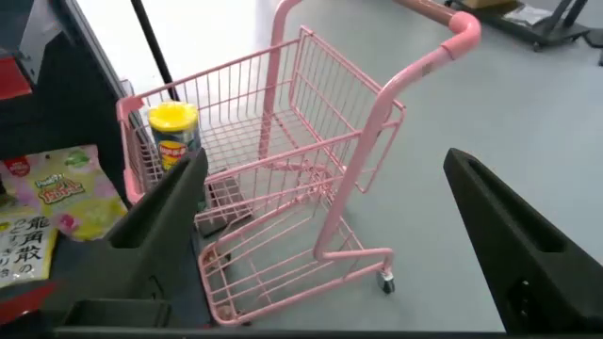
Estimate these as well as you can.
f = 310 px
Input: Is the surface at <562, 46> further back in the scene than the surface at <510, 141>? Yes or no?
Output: yes
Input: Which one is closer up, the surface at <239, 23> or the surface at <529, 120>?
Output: the surface at <529, 120>
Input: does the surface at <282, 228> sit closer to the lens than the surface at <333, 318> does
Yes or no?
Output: no
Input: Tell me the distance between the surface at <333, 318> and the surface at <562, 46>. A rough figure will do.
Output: 261cm
